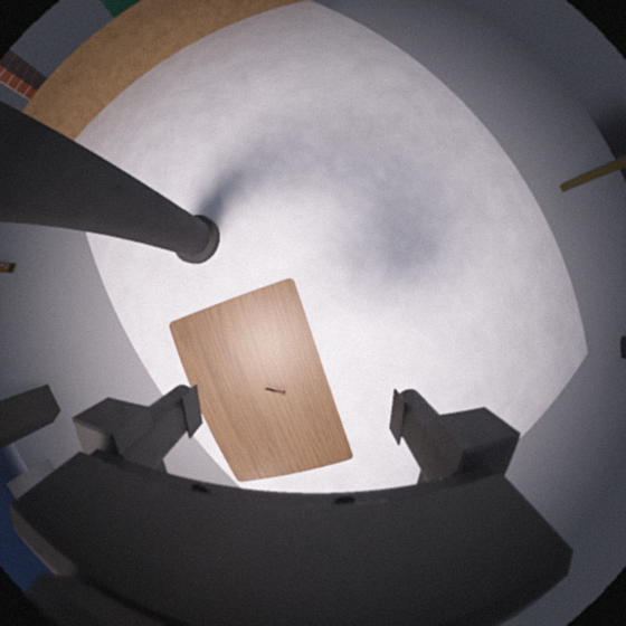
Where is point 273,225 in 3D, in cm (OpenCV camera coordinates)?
(-6.8, -15.1, 41.0)

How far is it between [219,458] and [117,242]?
514mm

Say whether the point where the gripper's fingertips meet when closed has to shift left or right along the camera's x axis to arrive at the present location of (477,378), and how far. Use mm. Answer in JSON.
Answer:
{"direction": "right", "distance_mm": 345}

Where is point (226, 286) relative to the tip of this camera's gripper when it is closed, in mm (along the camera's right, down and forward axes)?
(-141, -92, 305)

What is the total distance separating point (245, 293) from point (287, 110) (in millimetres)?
391

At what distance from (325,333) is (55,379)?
2259 mm

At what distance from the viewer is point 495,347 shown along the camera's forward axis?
417 millimetres

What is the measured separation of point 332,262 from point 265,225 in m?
0.133

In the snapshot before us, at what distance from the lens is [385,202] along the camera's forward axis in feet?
1.330

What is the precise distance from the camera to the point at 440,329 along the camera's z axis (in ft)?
1.365

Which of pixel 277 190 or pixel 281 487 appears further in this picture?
pixel 281 487

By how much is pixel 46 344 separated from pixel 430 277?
97.39 inches

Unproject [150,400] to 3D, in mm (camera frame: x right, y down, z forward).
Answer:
(-931, 502, 1162)

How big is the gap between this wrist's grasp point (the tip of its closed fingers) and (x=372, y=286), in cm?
33.4

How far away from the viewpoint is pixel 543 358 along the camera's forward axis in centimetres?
41.7

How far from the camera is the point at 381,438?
42.8 centimetres

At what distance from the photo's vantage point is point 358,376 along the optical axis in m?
0.422

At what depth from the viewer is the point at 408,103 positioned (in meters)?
0.390

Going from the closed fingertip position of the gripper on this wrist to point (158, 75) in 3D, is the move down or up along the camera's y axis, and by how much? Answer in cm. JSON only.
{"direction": "up", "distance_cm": 73.8}

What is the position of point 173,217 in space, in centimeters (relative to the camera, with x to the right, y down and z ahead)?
(-17.4, -12.0, 26.4)

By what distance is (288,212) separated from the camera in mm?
408

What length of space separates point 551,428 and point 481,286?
194.2cm

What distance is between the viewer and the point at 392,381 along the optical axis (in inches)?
16.61
